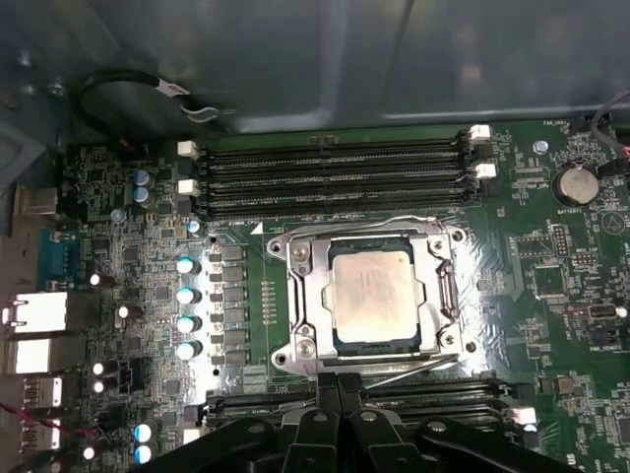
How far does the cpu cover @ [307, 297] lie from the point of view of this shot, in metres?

0.19

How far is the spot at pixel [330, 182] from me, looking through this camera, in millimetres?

204

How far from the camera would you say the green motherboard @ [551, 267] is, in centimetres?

20

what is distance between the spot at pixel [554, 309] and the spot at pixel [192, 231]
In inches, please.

7

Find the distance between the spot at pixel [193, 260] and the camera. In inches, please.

8

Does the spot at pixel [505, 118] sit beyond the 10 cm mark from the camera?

Yes

